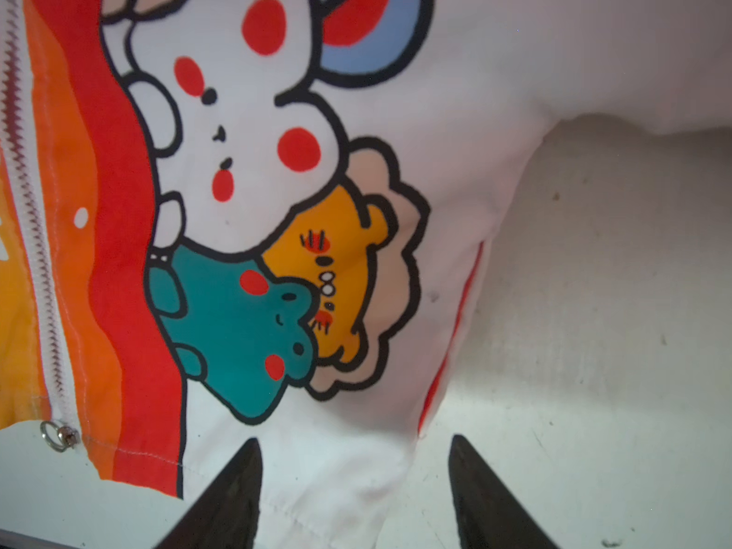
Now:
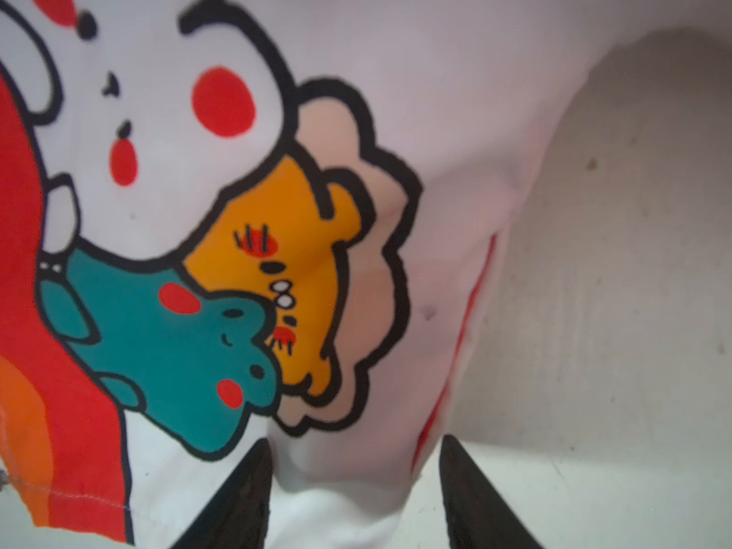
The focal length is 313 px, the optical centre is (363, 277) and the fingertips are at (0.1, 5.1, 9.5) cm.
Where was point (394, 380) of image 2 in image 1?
[408, 347]
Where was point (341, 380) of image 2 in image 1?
[367, 348]
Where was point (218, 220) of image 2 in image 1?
[289, 226]
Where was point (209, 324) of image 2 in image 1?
[270, 305]
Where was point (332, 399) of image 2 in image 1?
[359, 365]
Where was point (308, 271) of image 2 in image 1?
[348, 266]
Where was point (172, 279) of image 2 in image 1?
[251, 267]
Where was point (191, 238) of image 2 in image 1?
[269, 238]
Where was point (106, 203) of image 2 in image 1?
[206, 213]
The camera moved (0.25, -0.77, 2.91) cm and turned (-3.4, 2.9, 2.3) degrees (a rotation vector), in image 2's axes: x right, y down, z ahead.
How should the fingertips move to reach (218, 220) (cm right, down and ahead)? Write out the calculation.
In image 1: (289, 226)
Lens distortion: small
With the camera's turn undone = (289, 226) rotated by (3.4, -2.9, -2.3) degrees = (269, 209)
Shift in x = 269 − 218 = 51 px
Pixels from centre = 269 − 363 = -94 px
Depth = (focal length × move right − pixels from centre × move ahead) / shift = (313 × 0.25 − (-94) × 2.91) / 51 = (78.25 − (-273.54)) / 51 = 351.79 / 51 = 6.9 cm
Right of the camera = (x − centre x) × depth / focal length = (218 − 363) × 6.9 / 313 = -3.2 cm
Down from the camera = (y − centre y) × depth / focal length = (220 − 277) × 6.9 / 313 = -1.3 cm
Offset = (right, down, depth) − fingertips = (-3.2, -1.3, 6.9) − (0.1, 5.1, 9.5) = (-3.3, -6.4, -2.6) cm
Between the fingers? no
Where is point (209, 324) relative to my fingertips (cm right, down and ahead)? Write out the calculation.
In image 1: (270, 305)
Lens distortion: small
With the camera's turn undone = (270, 305) rotated by (3.4, -2.9, -2.3) degrees = (254, 291)
Shift in x = 254 − 209 = 45 px
Pixels from centre = 254 − 363 = -109 px
Depth = (focal length × move right − pixels from centre × move ahead) / shift = (313 × 0.25 − (-109) × 2.91) / 45 = (78.25 − (-317.19)) / 45 = 395.44 / 45 = 8.8 cm
Right of the camera = (x − centre x) × depth / focal length = (209 − 363) × 8.8 / 313 = -4.3 cm
Down from the camera = (y − centre y) × depth / focal length = (324 − 277) × 8.8 / 313 = 1.3 cm
Offset = (right, down, depth) − fingertips = (-4.3, 1.3, 8.8) − (0.1, 5.1, 9.5) = (-4.4, -3.8, -0.7) cm
Between the fingers? no
